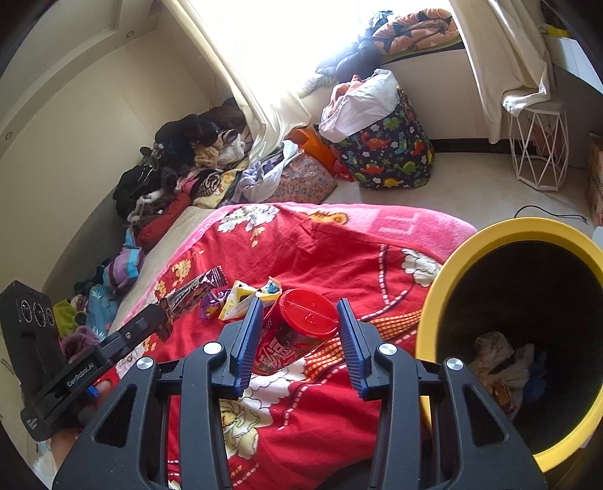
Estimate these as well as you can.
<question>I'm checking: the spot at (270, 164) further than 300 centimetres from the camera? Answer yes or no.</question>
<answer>no</answer>
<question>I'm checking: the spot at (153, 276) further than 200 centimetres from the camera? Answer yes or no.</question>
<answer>no</answer>
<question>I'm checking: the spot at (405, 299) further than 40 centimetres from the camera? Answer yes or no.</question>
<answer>no</answer>
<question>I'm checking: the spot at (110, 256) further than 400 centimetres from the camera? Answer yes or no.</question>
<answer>no</answer>
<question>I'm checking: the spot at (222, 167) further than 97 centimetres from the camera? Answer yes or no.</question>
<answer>yes</answer>
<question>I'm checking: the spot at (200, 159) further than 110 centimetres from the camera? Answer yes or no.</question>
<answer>yes</answer>
